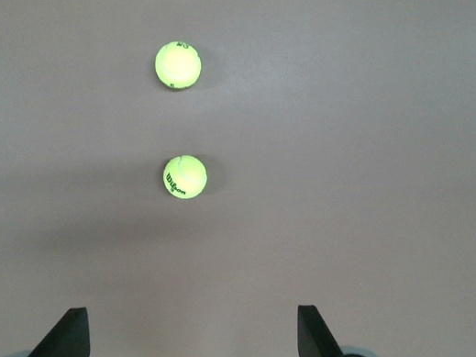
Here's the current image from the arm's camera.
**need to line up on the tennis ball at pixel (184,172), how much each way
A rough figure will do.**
Left 3 centimetres, up 3 centimetres

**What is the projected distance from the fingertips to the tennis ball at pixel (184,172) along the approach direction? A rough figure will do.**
Roughly 38 centimetres

